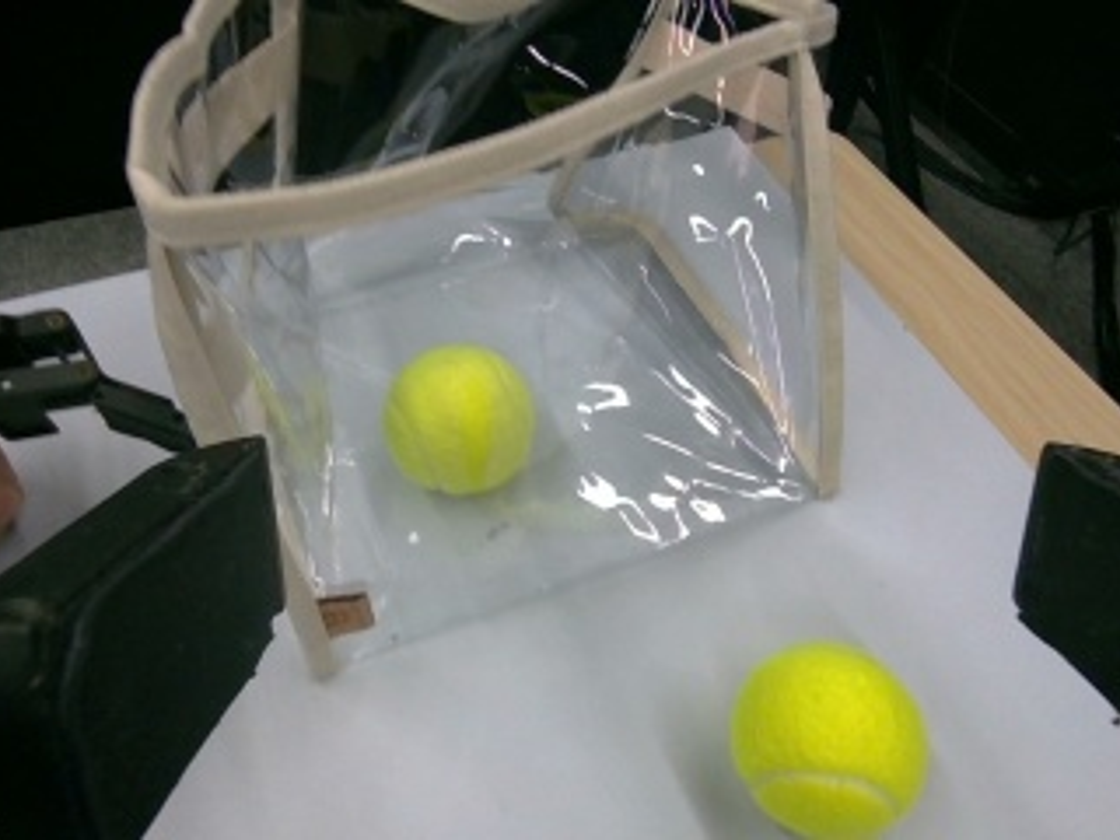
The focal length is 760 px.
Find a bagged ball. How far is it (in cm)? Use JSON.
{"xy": [463, 418], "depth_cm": 31.4}
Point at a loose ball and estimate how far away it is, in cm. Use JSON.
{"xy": [824, 736], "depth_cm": 24.6}
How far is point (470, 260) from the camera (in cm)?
44.6
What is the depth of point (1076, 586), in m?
0.08
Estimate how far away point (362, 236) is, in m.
0.44
